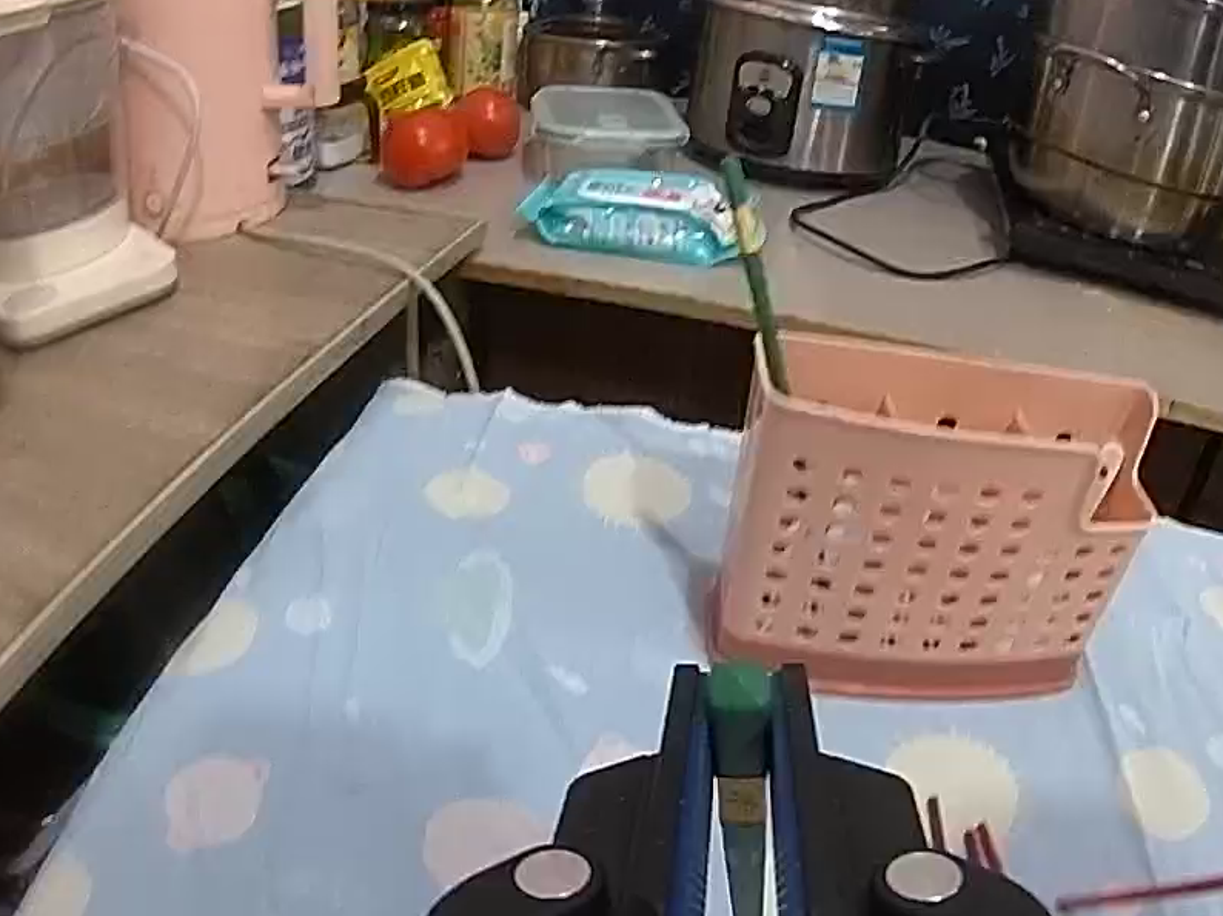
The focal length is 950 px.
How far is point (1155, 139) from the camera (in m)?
0.797
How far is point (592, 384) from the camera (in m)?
0.902
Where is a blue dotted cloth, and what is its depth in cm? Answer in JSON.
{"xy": [469, 615], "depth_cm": 42.0}
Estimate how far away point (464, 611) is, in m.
0.421
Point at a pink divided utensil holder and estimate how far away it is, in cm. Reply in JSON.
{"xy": [938, 524], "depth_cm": 37.9}
